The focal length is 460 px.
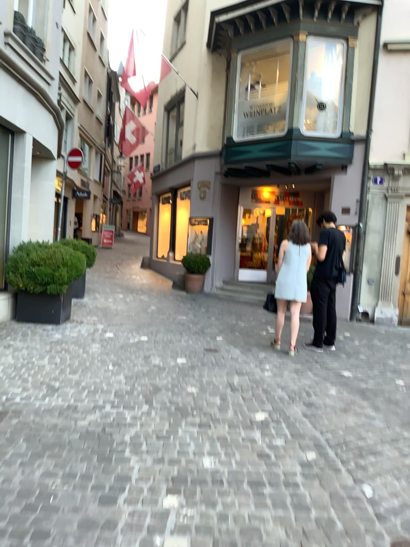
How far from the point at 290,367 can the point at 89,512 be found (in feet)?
10.4

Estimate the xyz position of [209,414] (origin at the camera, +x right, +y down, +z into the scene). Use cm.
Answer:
(4, 112, 348)

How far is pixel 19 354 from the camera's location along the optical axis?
4.52 meters

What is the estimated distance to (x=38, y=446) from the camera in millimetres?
2752

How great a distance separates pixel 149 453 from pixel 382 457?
1496mm

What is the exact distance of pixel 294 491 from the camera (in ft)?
8.13

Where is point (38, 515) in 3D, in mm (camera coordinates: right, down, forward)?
(-763, 1139, 2109)

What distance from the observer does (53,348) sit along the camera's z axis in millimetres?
4828

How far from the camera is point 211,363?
486 cm

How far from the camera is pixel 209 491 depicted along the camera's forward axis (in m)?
2.41

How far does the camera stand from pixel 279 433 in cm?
322

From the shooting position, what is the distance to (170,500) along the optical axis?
2.31 m

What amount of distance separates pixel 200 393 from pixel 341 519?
1.84m

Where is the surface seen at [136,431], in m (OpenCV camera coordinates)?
(-0.45, 1.10, 3.07)

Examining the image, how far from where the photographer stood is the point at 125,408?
3471mm
